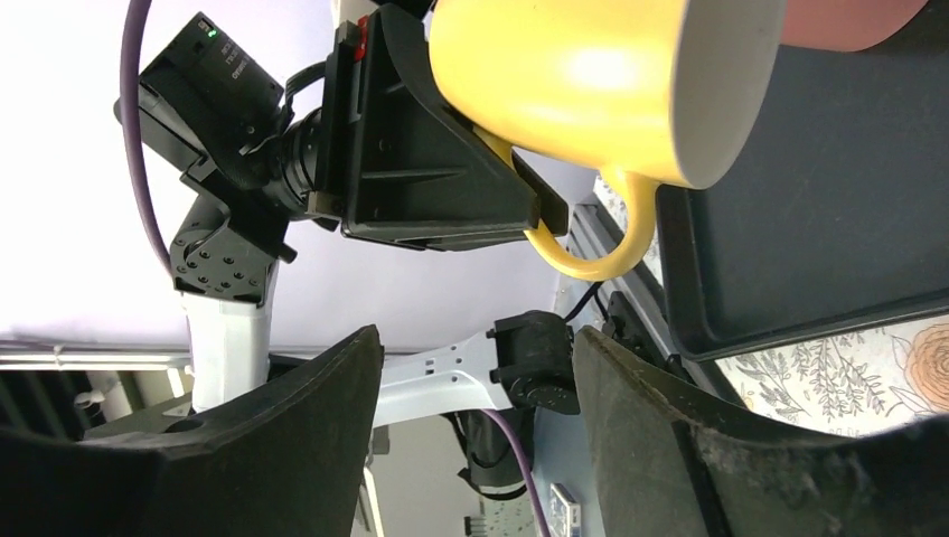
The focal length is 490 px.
<question>Q: lateral offset of the tray located at (806,224) from the end effector's fingertips.
A. left by 0.198 metres
B. right by 0.198 metres</question>
<answer>B</answer>
<question>Q: lateral offset of the mug located at (583,78) from the end effector's fingertips.
A. left by 0.029 metres
B. right by 0.029 metres</question>
<answer>B</answer>
<question>Would moving the gripper 0.021 metres in its pointing direction leave it still before the mug located at (583,78)?
A. Yes
B. No</question>
<answer>A</answer>
<question>If the gripper moves 0.17 metres in the direction it points, is it still short of the tray located at (806,224), or not?
A. Yes
B. No</question>
<answer>B</answer>
